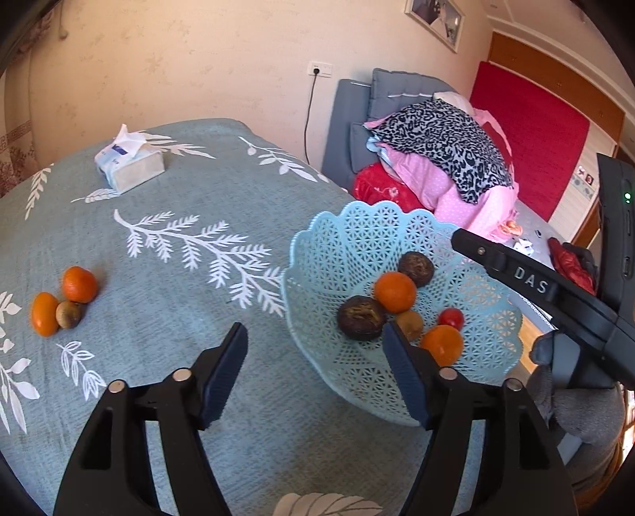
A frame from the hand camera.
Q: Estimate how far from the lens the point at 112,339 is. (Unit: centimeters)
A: Approximately 14.6 centimeters
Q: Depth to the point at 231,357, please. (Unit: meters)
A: Approximately 0.089 meters
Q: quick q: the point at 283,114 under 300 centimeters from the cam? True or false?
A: True
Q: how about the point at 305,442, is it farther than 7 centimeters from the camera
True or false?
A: True
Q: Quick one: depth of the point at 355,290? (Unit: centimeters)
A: Approximately 23.2 centimeters
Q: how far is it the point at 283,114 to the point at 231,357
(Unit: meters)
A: Approximately 1.423 meters
